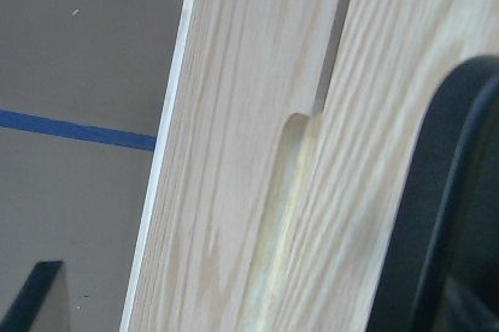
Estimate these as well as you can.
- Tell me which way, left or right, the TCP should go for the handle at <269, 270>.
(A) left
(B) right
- B
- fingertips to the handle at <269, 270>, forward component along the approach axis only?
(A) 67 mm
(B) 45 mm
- A
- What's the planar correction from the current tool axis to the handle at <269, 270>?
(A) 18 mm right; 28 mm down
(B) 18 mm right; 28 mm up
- A
